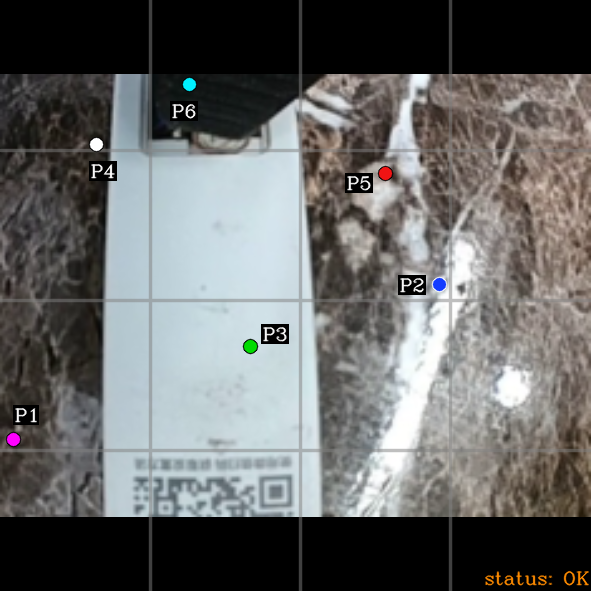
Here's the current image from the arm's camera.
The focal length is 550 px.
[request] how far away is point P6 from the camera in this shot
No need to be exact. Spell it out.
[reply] seven centimetres
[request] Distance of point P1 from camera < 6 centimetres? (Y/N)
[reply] N
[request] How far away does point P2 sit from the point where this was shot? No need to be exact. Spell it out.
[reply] twelve centimetres
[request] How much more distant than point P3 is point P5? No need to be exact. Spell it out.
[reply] four centimetres
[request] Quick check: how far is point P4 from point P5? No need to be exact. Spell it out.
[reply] seven centimetres
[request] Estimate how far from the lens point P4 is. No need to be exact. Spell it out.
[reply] eleven centimetres
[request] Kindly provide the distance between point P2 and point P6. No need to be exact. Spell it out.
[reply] seven centimetres
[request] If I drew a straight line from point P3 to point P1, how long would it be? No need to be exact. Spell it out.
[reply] five centimetres
